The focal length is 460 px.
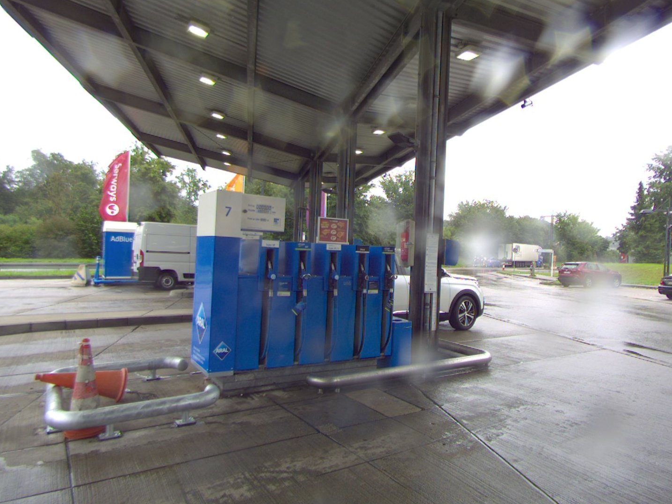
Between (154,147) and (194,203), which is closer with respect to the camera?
(194,203)

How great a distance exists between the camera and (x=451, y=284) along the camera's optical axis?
9.07 meters

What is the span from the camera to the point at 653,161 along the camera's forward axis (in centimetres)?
5266

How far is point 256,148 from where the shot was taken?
19786 millimetres

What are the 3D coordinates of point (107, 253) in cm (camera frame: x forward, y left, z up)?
(1882, 922, -6)

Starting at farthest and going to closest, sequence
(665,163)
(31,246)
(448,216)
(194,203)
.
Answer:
1. (448,216)
2. (665,163)
3. (31,246)
4. (194,203)

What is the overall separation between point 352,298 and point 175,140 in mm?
17455

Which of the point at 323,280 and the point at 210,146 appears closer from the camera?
the point at 323,280

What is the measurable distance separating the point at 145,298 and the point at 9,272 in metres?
12.3

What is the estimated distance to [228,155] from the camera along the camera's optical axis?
21.8 metres

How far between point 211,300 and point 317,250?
1391mm

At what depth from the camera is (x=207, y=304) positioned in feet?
15.0

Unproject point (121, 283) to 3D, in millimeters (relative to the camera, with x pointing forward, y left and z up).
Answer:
(18845, 8670, -1218)

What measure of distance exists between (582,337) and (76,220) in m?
41.1

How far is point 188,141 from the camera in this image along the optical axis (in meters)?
19.2

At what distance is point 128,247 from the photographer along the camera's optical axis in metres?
19.2

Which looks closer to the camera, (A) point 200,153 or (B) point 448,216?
(A) point 200,153

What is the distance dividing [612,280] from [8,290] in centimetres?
3302

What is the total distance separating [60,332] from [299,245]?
527 centimetres

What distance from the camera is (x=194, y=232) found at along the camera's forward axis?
484 cm

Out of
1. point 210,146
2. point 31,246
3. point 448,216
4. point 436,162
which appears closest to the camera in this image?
point 436,162

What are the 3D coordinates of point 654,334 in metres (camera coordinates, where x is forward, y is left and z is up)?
(9.04, -6.37, -1.58)

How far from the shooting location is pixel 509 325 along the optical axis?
367 inches
